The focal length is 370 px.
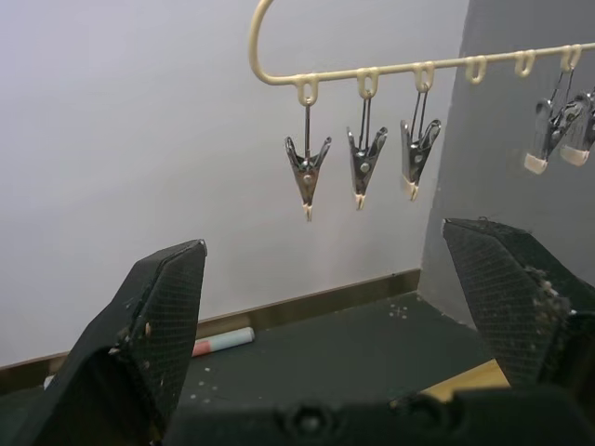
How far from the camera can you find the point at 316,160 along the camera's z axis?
26.9 cm

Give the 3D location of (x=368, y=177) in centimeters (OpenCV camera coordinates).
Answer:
(5.4, -3.5, 28.9)

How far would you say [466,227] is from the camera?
0.311ft

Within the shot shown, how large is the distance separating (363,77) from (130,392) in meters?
0.26

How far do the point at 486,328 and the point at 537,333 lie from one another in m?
0.02

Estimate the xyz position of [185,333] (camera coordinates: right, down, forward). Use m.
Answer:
(-0.027, 0.026, 0.085)

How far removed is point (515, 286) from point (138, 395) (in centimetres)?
7.6

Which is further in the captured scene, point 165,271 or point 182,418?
point 165,271

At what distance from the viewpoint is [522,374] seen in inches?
2.86

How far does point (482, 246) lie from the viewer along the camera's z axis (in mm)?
86

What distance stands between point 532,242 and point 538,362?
2.4cm

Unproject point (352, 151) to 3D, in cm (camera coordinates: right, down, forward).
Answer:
(4.0, -5.4, 28.0)

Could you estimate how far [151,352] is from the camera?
0.226ft

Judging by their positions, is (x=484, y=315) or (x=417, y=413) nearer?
(x=417, y=413)

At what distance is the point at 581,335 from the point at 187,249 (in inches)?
3.34

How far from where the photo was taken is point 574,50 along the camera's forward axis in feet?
0.90

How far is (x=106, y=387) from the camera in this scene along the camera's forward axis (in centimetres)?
6.4

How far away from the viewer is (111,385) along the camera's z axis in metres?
0.06

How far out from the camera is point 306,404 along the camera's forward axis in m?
0.06

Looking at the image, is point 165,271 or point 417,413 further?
point 165,271

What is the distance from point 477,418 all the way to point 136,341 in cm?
5.6
